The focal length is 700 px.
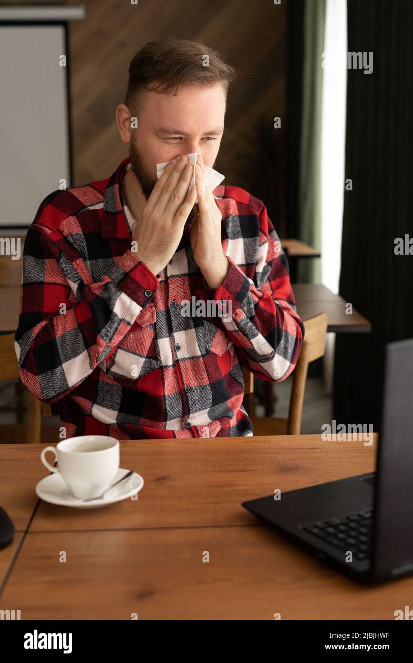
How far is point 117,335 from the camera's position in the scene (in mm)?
1319

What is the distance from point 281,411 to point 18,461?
2833mm

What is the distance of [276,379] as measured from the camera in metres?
1.48

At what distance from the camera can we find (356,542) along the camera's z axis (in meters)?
0.81

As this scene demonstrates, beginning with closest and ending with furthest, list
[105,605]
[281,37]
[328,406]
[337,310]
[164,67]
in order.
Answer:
[105,605]
[164,67]
[337,310]
[328,406]
[281,37]

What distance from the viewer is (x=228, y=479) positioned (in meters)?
1.04

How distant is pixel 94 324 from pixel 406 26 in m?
1.94

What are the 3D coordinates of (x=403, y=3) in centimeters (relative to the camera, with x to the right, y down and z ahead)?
(73, -122, 260)

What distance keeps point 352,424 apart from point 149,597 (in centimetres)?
262

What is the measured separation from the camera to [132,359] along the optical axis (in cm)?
140

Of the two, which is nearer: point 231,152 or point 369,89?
point 369,89

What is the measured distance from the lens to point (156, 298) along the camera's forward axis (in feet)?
4.68

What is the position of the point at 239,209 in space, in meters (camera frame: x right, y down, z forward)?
(0.07, -0.28, 1.57)

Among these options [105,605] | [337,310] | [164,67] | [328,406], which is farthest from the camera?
[328,406]

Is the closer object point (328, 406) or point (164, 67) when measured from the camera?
point (164, 67)

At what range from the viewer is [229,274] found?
4.51 ft

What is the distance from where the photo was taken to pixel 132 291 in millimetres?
1316

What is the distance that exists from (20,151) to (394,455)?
17.3 ft

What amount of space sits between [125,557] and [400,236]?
86.1 inches

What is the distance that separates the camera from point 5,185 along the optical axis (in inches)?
215

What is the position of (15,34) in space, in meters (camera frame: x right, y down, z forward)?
(-1.44, -2.25, 5.27)

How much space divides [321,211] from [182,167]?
3.13 m

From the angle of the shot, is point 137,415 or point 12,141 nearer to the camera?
point 137,415
